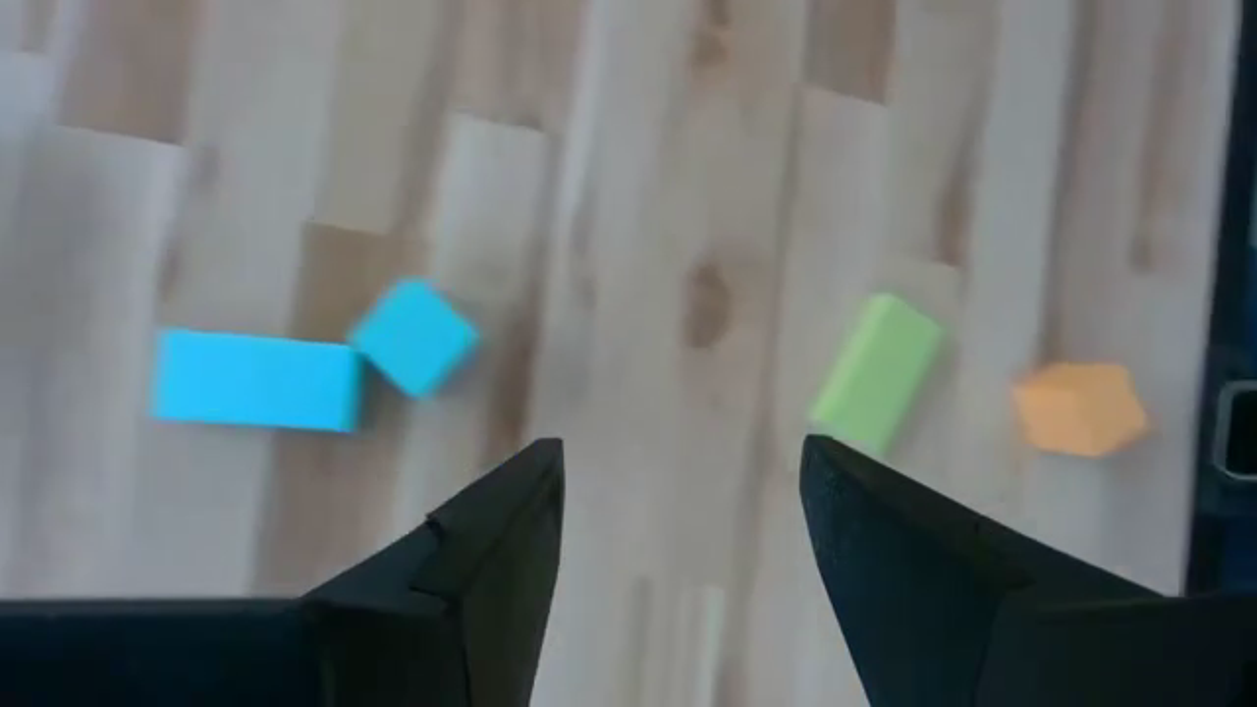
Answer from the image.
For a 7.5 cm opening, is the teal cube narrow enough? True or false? true
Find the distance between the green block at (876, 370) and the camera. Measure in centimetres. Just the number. 25.4
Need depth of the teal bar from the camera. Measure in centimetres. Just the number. 20.8
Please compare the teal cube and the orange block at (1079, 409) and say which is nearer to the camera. teal cube
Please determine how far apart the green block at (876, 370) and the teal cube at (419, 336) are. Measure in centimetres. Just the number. 17.4
